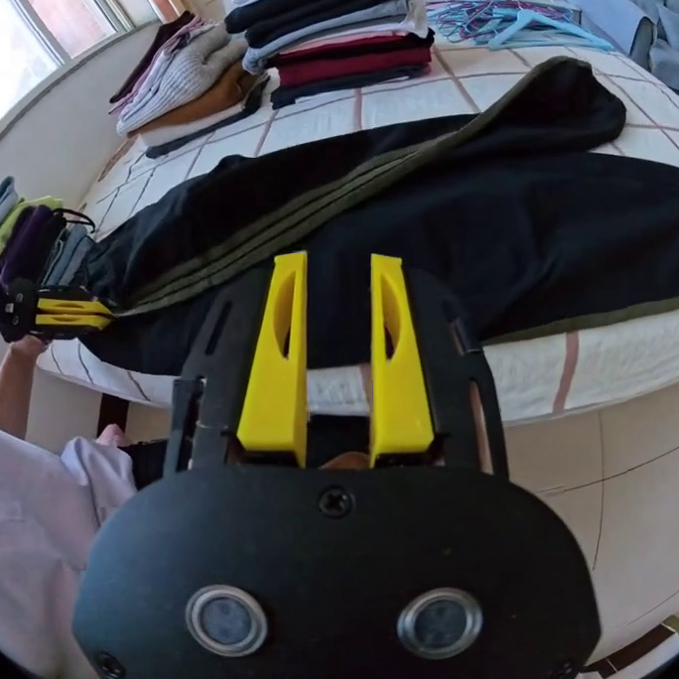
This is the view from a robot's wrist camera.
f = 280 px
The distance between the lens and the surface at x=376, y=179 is 26 cm.
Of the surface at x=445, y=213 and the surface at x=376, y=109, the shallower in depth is the surface at x=445, y=213.
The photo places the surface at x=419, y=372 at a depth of 8 cm.
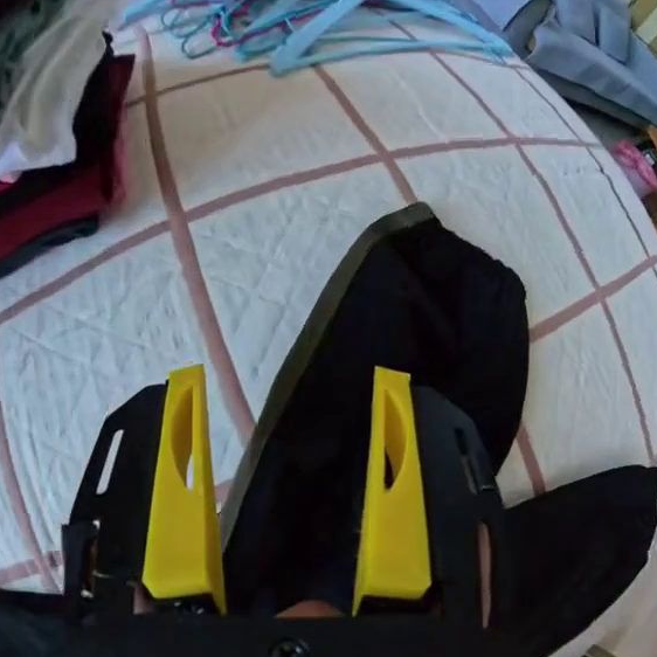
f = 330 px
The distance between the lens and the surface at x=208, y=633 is 3 cm.
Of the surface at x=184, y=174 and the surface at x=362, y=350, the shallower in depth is the surface at x=362, y=350.
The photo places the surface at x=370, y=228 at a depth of 25 cm.
